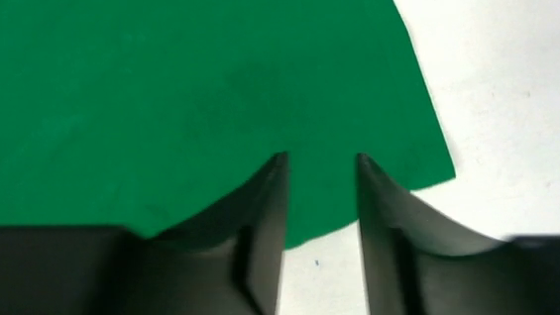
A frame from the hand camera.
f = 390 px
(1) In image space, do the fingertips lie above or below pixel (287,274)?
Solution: The fingertips appear above pixel (287,274) in the image.
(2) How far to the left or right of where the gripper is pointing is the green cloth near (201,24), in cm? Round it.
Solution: It comes to 8 cm to the left.
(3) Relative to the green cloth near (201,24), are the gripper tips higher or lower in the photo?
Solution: In the photo, the gripper tips appear lower than the green cloth near (201,24).
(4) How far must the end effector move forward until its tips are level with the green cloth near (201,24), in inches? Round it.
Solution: The green cloth near (201,24): 5 in.
